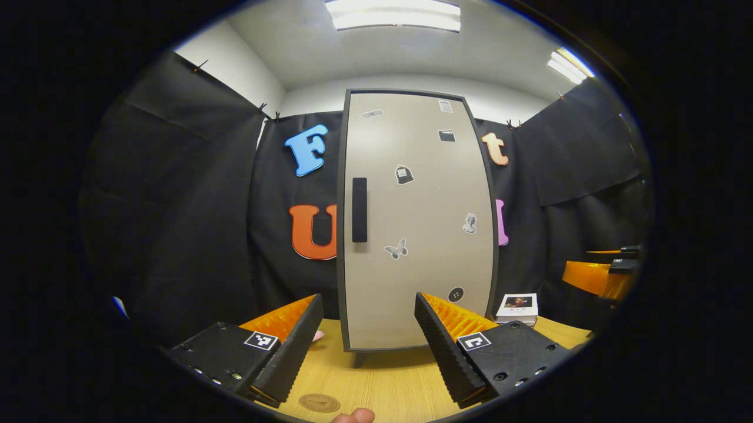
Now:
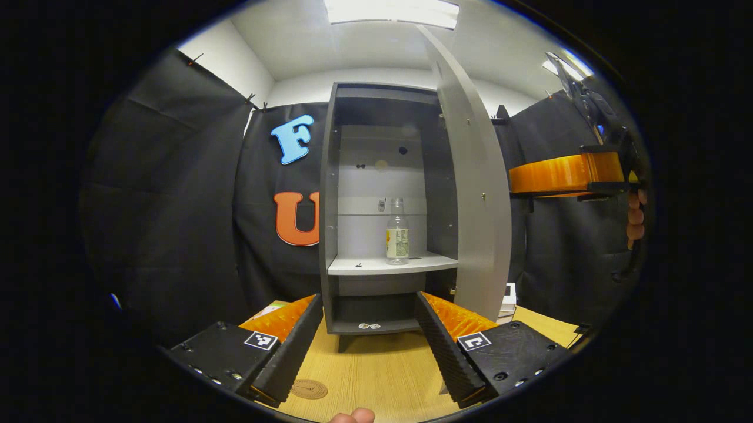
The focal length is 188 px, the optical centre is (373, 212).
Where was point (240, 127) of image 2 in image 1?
[252, 138]
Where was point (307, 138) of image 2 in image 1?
[322, 149]
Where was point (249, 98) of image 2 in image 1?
[261, 108]
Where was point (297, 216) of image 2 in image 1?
[313, 229]
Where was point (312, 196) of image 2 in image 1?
[328, 209]
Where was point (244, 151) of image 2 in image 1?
[257, 162]
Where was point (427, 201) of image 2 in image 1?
hidden
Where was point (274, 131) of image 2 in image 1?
[288, 142]
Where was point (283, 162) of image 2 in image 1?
[298, 174]
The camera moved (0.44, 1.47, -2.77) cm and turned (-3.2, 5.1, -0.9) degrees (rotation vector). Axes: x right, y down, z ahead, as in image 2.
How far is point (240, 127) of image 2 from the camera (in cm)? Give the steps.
Same point in image 1: (252, 138)
Lens distortion: too large to triangulate
Depth ≈ 86.3 cm
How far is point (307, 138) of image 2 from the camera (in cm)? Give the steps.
Same point in image 1: (322, 149)
Lens distortion: too large to triangulate
Depth ≈ 103.7 cm
